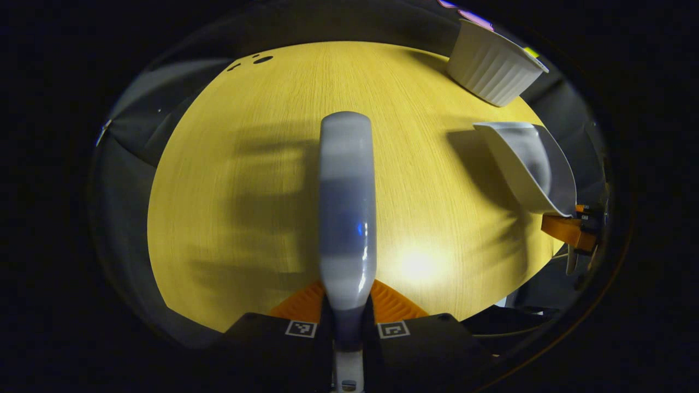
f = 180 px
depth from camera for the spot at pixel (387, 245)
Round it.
about 17 cm
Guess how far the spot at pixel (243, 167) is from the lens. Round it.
about 18 cm
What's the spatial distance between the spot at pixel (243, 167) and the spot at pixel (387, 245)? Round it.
about 20 cm
